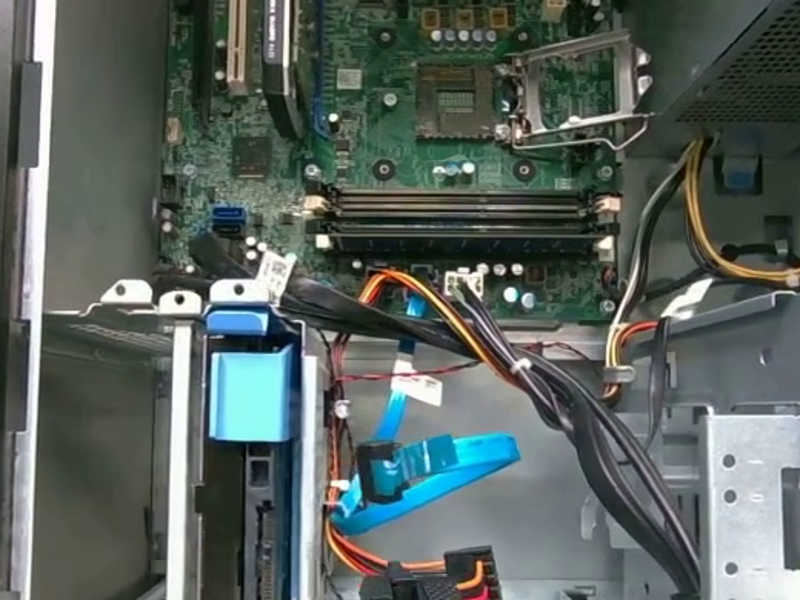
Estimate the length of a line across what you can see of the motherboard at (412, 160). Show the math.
Actual span ≈ 24.3 cm
Opposite edges: (163, 160), (616, 160)
Span in pixels = 616 - 163 = 453 px
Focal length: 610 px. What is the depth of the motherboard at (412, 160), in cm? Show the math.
Depth = focal length × actual span / span in pixels = 610 × 24.3 / 453 = 32.7 cm
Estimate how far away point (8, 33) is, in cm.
17.2
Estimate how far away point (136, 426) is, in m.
0.31
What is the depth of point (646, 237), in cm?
31.8
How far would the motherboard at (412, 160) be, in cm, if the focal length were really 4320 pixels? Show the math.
Depth = focal length × actual span / span in pixels = 4320 × 24.3 / 453 = 231.7 cm
